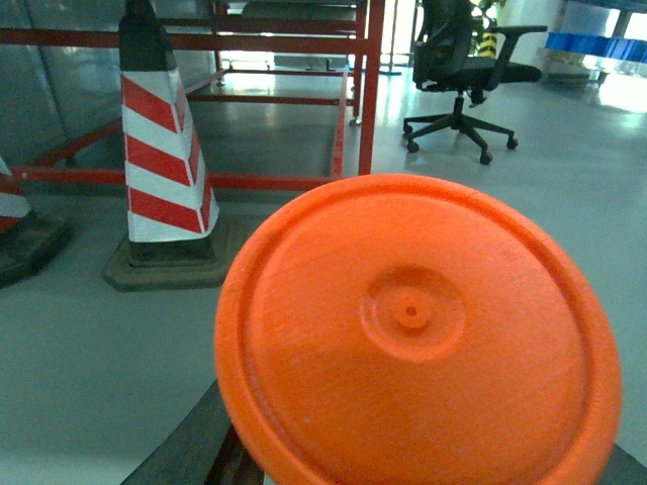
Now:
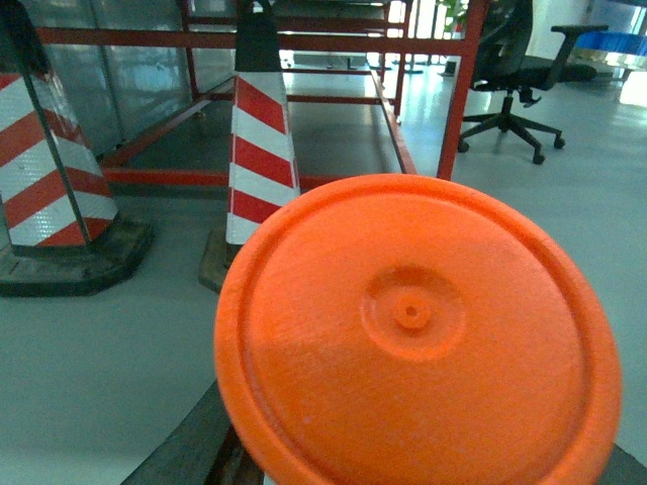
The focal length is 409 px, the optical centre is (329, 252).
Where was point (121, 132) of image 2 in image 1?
[66, 132]
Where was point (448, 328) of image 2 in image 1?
moved
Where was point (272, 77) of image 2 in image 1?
[159, 76]
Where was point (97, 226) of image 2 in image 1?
[2, 224]
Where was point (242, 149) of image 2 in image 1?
[134, 147]
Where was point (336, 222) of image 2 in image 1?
moved
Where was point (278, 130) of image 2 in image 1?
[169, 129]
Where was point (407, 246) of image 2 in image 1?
moved
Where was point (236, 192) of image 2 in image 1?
[132, 190]
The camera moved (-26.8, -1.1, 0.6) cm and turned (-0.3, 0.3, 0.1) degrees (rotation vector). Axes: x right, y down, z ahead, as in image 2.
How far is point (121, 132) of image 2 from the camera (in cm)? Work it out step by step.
Same point in image 1: (66, 132)
Lens distortion: small
Without the rotation = (66, 132) rotated by (0.3, -0.3, -0.1) degrees = (62, 130)
Shift in x = 62 - 121 = -59 px
Pixels from centre = 62 - 329 = -267 px
Depth = (focal length * move right - pixels from centre * move ahead) / shift = (409 * (-26.8) - (-267) * 0.6) / (-59) = (-10961.2 - (-160.2)) / (-59) = -10801 / (-59) = 183.1 cm
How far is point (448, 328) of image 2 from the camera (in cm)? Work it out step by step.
Same point in image 1: it moved, so can't triangulate
Depth ~ 6.5 cm
